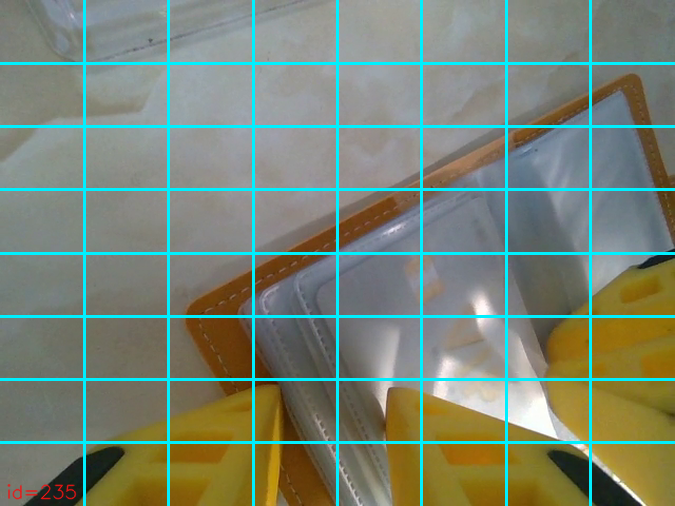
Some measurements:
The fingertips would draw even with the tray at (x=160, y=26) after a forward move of 28 mm.
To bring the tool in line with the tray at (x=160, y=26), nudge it left.
